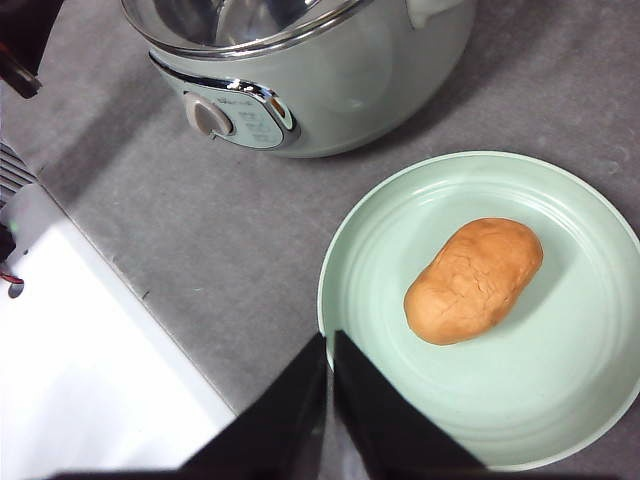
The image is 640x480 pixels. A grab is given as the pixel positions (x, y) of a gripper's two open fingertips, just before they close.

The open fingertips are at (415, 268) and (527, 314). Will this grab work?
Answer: Yes

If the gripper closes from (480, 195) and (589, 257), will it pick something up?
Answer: No

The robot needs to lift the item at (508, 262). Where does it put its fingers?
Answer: [[427, 251], [525, 328]]

